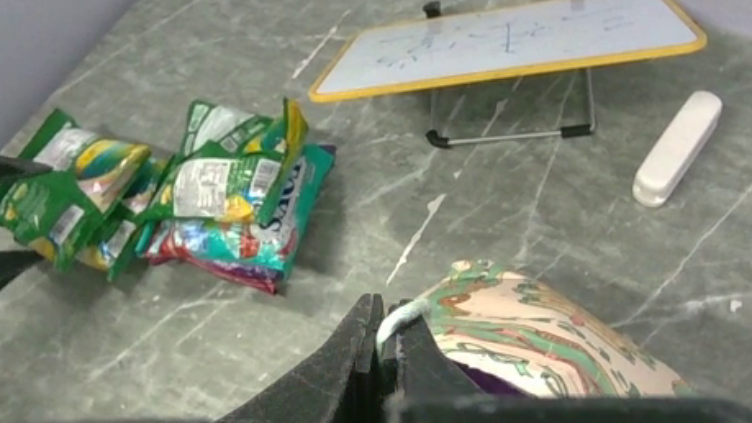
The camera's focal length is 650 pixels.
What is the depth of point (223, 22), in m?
0.759
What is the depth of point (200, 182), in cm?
54.5
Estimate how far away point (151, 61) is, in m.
0.757
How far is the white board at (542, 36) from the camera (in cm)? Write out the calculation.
Physical size ~ 29.9 cm
Edge pixels: (327, 67), (688, 16)
Size in pixels = sqrt((688 - 327)**2 + (67 - 16)**2) = 365 px
Depth = focal length * physical size / size in pixels = 650 * 29.9 / 365 = 53.2 cm
